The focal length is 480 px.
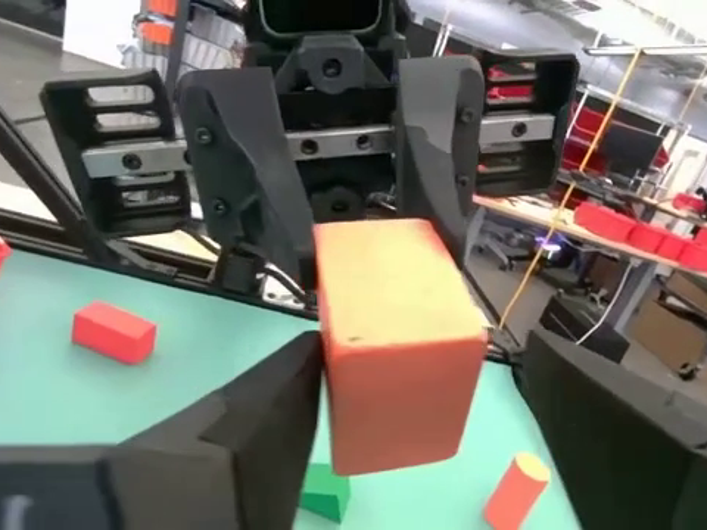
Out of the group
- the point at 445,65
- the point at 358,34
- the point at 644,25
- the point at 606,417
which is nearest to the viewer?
the point at 606,417

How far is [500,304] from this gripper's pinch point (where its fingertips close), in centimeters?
308.8

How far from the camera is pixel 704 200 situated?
10.063 feet

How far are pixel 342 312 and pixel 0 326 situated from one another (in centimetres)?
42.0

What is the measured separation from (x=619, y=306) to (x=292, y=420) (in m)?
3.165

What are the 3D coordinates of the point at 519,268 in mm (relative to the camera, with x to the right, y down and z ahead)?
(1310, 29, 3685)

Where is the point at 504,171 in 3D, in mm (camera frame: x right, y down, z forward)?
(67, -42, 208)

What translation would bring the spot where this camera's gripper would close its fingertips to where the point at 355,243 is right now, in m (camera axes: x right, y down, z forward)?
(-0.016, -0.024, 0.005)

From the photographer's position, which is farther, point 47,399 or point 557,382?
point 47,399

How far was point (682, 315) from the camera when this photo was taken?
3.020 metres

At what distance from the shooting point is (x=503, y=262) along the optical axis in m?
3.658

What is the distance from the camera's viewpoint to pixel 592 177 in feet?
11.074

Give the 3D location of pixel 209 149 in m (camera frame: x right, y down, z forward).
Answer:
(-0.047, -0.038, 0.158)

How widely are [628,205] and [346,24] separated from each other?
3608 millimetres

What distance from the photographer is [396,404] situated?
10.1 cm

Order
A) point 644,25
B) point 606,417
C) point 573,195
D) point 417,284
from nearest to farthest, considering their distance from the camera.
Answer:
point 606,417, point 417,284, point 573,195, point 644,25

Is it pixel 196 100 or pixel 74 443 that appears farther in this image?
pixel 74 443

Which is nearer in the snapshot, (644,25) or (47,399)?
(47,399)

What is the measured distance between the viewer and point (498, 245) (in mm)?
3707

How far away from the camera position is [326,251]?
112mm

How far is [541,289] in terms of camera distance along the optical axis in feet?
11.404

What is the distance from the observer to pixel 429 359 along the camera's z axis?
0.310 ft

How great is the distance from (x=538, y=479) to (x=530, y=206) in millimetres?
2196

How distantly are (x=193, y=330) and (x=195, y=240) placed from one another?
192mm

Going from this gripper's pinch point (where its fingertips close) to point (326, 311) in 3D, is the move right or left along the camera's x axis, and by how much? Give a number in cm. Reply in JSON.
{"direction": "left", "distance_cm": 2.2}

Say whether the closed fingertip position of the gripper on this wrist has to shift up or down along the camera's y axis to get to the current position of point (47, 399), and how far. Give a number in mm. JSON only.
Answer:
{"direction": "down", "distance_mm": 78}

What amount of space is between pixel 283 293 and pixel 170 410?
211 millimetres
